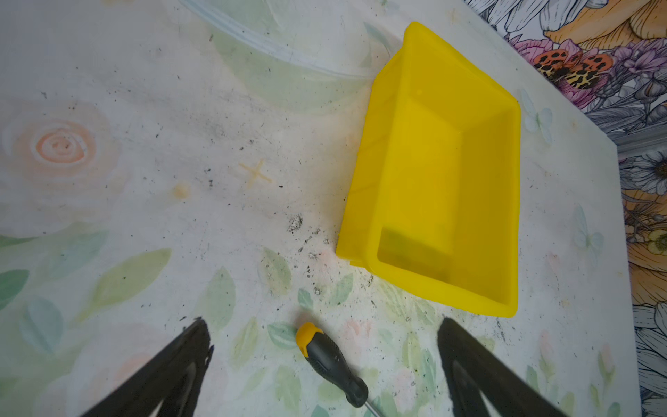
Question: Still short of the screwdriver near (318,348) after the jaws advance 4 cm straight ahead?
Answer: Yes.

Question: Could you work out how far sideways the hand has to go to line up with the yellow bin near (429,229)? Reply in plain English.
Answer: The lateral offset of the yellow bin near (429,229) from the gripper fingertips is 13 cm to the right.

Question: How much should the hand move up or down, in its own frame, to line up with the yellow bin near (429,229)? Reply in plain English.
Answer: For the arm to point straight at the yellow bin near (429,229), its up/down shift in the gripper frame is 7 cm down.

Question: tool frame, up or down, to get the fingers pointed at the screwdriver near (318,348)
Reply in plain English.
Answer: In the gripper's frame, the vertical direction toward the screwdriver near (318,348) is down.

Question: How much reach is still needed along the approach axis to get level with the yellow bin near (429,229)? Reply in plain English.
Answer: The forward offset of the yellow bin near (429,229) from the gripper's fingertips along the gripper's axis is 18 cm.

